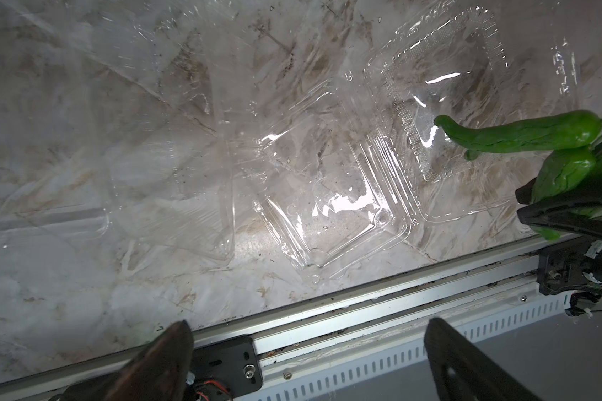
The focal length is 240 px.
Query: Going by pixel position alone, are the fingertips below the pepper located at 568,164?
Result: yes
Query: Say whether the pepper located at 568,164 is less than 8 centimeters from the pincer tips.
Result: no
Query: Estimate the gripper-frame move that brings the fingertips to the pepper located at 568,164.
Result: 16.2 centimeters to the right / 3.6 centimeters up / 8.0 centimeters forward
